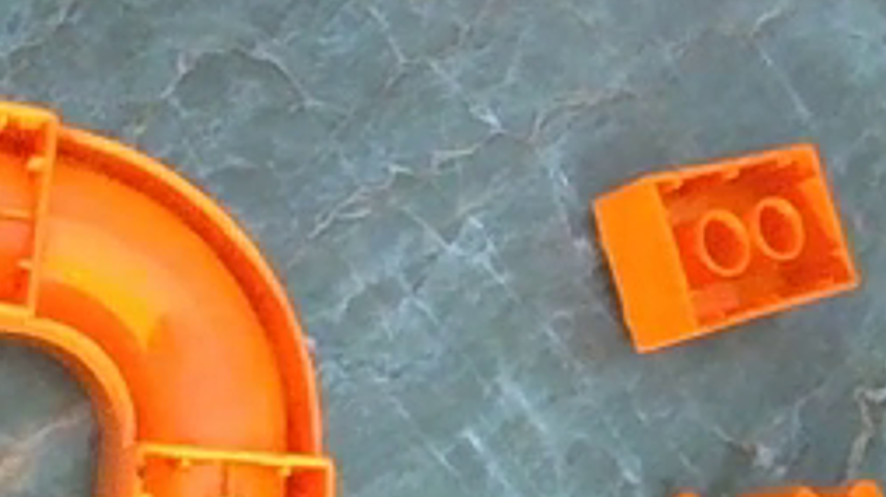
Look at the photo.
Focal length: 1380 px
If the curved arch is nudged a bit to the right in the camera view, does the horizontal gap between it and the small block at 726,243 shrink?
yes
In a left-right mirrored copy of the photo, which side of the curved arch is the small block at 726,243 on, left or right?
left
